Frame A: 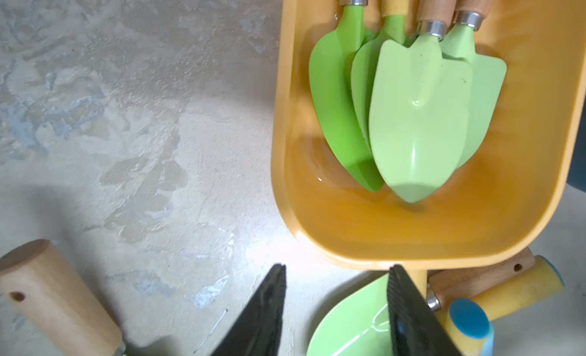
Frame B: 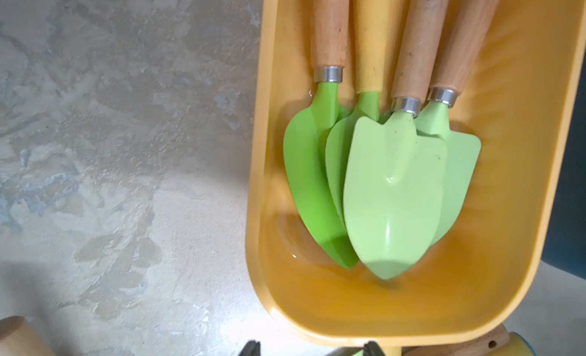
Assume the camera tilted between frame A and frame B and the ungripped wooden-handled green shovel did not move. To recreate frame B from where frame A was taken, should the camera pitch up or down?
up
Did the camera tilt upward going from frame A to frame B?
yes
